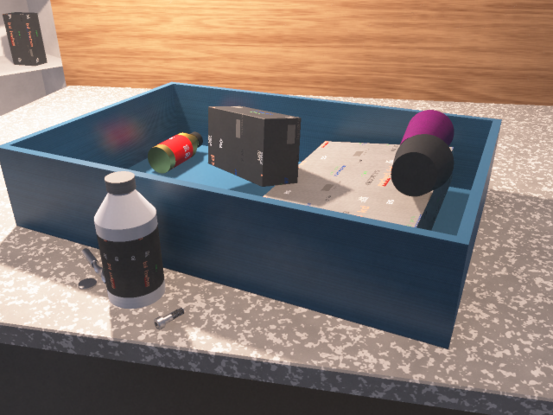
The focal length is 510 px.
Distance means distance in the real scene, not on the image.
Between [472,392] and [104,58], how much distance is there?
130.2 cm

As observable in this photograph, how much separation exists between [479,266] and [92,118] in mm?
610

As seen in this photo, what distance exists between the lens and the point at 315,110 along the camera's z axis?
2.907ft

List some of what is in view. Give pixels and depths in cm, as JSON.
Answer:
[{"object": "bolt", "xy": [168, 318], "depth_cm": 53.7}, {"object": "box", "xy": [254, 144], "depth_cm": 69.4}, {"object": "bottle", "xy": [129, 244], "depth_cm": 53.0}]

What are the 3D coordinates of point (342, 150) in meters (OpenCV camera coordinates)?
(0.106, -0.091, 0.827)

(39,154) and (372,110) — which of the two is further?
(372,110)

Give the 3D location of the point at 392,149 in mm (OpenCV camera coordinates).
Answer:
(183, -92, 811)

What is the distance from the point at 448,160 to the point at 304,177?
207 mm

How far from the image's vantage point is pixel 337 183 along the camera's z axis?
704mm

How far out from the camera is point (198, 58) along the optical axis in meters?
1.379

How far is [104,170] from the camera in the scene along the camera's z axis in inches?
24.05

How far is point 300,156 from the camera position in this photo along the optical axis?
0.937 m

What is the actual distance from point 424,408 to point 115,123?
112.9 cm

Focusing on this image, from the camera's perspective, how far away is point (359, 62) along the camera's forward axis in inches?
51.38

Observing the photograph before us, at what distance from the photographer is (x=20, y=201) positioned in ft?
2.324

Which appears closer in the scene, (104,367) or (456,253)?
(456,253)

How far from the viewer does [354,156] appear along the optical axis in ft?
2.609

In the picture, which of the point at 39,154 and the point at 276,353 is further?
the point at 39,154
